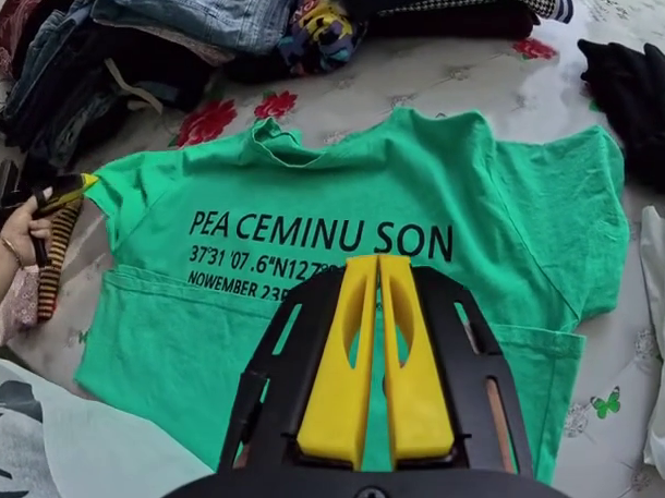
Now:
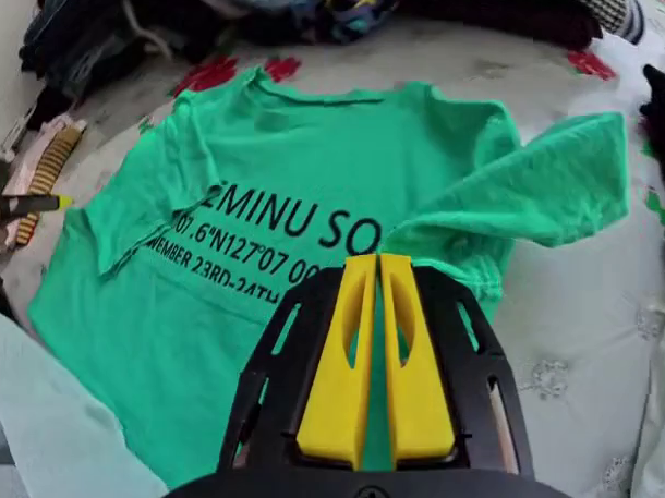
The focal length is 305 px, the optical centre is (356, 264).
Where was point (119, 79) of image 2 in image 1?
[106, 139]
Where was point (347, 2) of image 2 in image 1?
[331, 36]
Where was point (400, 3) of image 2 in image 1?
[369, 28]
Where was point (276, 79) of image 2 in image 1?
[279, 113]
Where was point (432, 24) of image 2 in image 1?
[398, 42]
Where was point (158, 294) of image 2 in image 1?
[233, 313]
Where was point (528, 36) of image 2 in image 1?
[479, 37]
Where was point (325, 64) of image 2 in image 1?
[318, 94]
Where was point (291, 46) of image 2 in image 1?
[281, 81]
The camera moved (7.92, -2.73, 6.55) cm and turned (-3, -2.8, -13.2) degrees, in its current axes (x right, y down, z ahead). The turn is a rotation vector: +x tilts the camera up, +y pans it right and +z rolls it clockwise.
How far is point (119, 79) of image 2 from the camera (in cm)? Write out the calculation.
Match in image 1: (106, 139)
Lens distortion: too large to triangulate
Estimated depth ≈ 59.5 cm
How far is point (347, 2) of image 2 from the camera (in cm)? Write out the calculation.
Match in image 1: (331, 36)
Lens distortion: too large to triangulate
Estimated depth ≈ 33.0 cm
